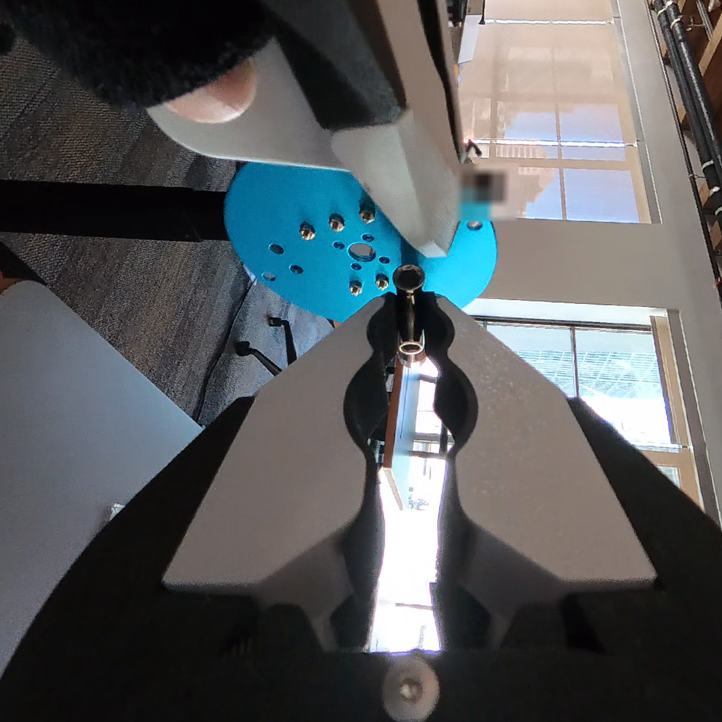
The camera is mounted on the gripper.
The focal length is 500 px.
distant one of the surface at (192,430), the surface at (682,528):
surface at (192,430)
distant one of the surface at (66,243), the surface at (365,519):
surface at (66,243)
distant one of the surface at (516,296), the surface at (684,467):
surface at (516,296)
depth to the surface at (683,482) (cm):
350
